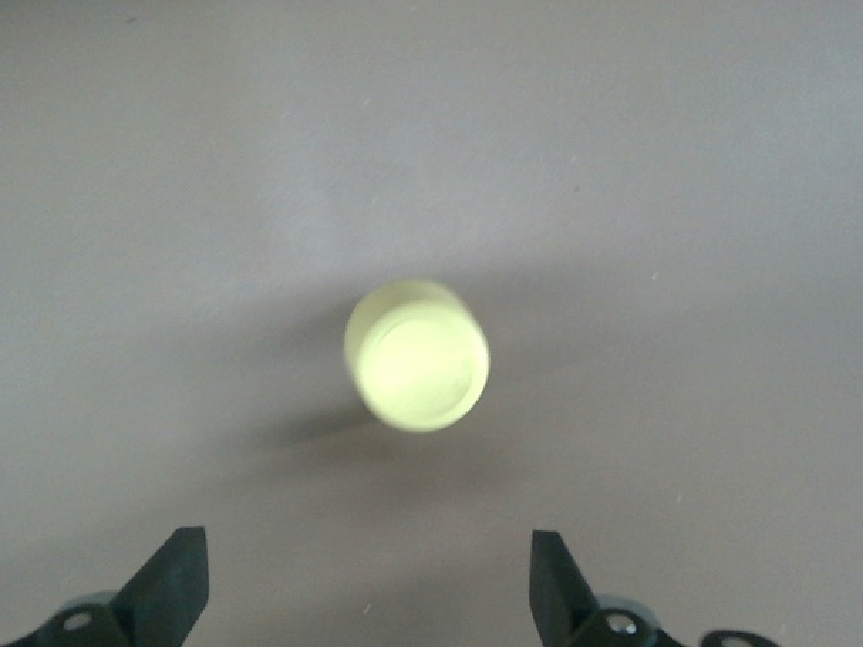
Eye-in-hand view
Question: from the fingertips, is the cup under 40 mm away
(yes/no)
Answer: No.

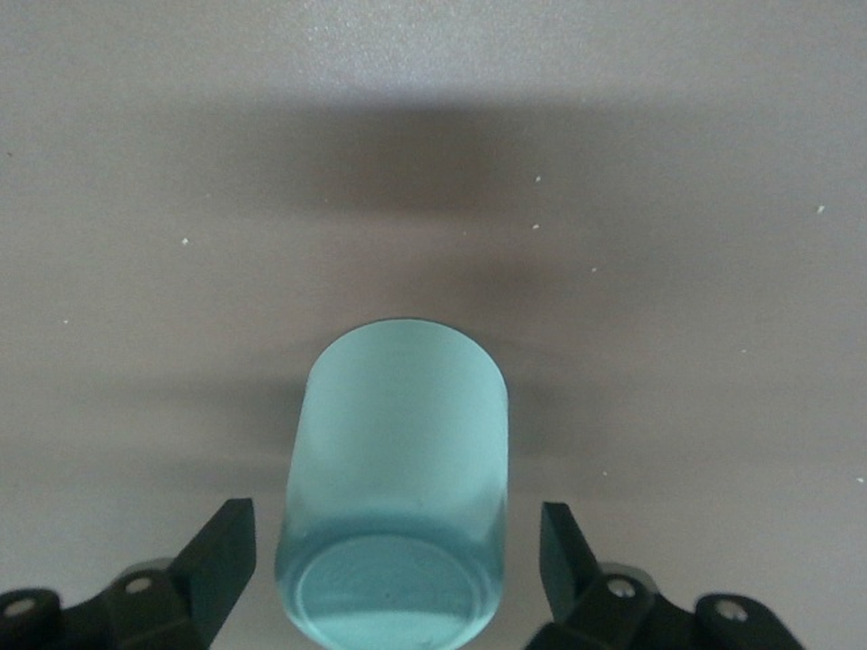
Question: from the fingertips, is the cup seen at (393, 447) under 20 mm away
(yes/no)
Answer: No.

